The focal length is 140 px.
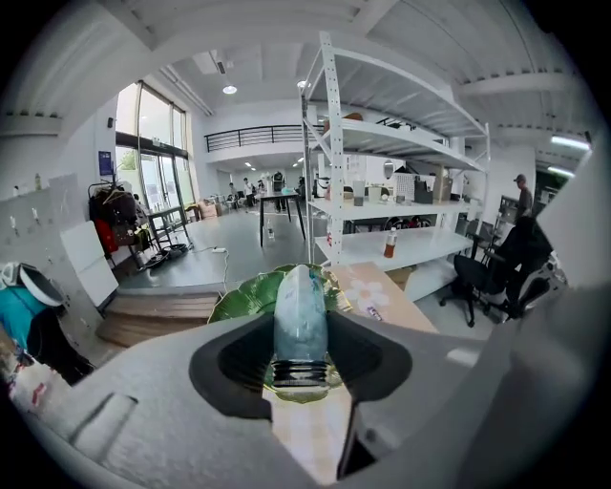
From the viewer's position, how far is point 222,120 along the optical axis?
4636 millimetres

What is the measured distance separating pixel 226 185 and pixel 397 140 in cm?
682.1

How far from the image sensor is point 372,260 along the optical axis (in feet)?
3.019

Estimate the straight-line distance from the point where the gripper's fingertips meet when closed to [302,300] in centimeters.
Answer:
2.2

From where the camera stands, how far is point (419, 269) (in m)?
1.467

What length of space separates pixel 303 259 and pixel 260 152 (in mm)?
5862

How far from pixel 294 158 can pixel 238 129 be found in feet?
9.194

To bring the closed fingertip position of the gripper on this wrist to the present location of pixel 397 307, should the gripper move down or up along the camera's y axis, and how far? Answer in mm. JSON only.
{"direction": "down", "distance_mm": 178}

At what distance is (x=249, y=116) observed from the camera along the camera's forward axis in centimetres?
479.1

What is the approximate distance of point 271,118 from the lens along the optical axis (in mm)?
5012

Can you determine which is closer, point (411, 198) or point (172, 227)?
point (411, 198)

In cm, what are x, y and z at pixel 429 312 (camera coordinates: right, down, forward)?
(126.6, 70.9, 108.4)

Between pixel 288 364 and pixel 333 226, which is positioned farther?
pixel 333 226

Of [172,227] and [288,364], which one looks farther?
[172,227]

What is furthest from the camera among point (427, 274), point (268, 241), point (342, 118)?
point (268, 241)

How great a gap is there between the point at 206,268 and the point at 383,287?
191.8 cm

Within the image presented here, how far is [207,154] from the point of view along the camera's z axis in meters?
4.994

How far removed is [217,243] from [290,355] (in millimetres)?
2822

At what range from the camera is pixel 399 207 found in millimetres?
723

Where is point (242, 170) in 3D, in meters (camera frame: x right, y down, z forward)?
(-2.745, -3.256, 5.869)

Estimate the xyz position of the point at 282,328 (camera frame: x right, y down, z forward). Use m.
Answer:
(-0.014, 0.057, 0.086)

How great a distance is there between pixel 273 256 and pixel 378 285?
60.01 inches

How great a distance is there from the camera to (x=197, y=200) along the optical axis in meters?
4.613

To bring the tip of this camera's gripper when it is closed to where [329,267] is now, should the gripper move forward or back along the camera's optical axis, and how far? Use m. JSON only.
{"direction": "forward", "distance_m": 0.599}

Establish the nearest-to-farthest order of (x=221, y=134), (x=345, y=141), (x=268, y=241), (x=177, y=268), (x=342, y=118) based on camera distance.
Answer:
(x=342, y=118), (x=345, y=141), (x=177, y=268), (x=268, y=241), (x=221, y=134)

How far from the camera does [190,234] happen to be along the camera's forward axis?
9.888 ft

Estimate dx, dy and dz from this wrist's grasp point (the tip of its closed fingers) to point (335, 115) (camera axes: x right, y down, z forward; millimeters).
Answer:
(132, -596, 380)
